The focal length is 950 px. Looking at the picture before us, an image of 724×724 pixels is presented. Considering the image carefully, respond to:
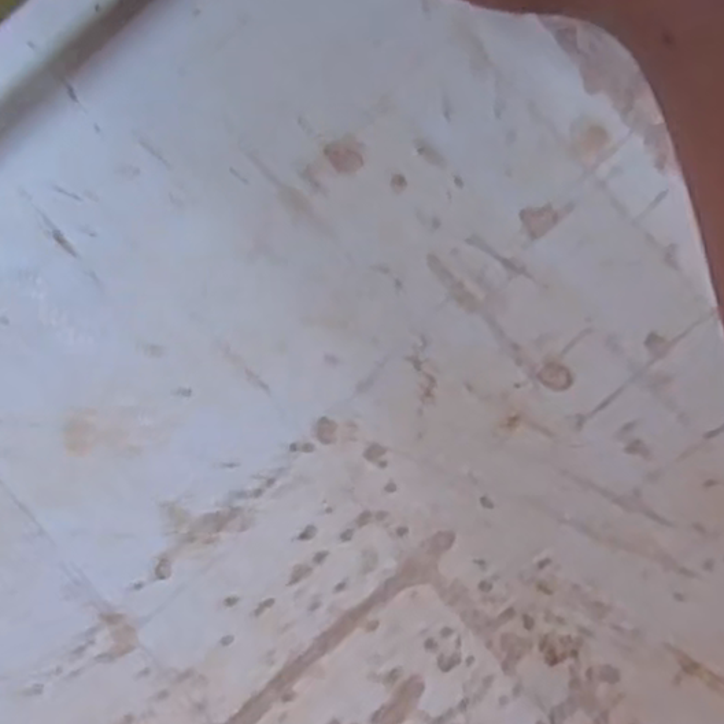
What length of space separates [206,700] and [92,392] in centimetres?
9.2

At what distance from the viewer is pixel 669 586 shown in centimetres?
26.6

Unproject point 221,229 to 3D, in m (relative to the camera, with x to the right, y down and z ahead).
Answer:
(-0.040, -0.038, 0.263)

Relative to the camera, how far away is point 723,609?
268mm

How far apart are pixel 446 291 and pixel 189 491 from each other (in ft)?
0.30

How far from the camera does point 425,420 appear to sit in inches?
10.49

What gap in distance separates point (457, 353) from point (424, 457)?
0.03 meters

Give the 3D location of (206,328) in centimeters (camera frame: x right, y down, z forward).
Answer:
(-4.5, -1.0, 26.7)

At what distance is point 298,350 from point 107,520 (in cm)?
7.3

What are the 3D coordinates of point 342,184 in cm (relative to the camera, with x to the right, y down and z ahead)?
(-0.6, -4.9, 26.1)

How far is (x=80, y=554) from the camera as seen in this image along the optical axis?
27.0 cm

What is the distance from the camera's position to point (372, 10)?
0.26 meters

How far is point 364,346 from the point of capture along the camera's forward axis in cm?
26.4

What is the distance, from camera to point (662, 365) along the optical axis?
264 millimetres

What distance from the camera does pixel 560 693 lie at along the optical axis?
272mm

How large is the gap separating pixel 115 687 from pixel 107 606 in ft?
0.08

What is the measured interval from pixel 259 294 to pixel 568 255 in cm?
8.4

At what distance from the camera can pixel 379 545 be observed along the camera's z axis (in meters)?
0.27
